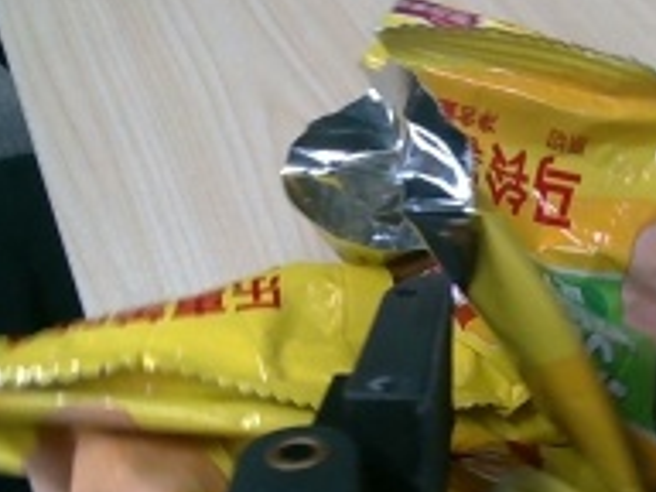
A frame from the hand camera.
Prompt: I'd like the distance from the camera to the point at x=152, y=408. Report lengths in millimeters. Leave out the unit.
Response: 122

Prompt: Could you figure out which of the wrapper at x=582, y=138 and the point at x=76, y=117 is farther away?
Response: point at x=76, y=117

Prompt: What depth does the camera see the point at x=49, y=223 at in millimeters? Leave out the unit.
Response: 340

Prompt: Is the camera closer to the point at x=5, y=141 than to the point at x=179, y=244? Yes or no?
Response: No

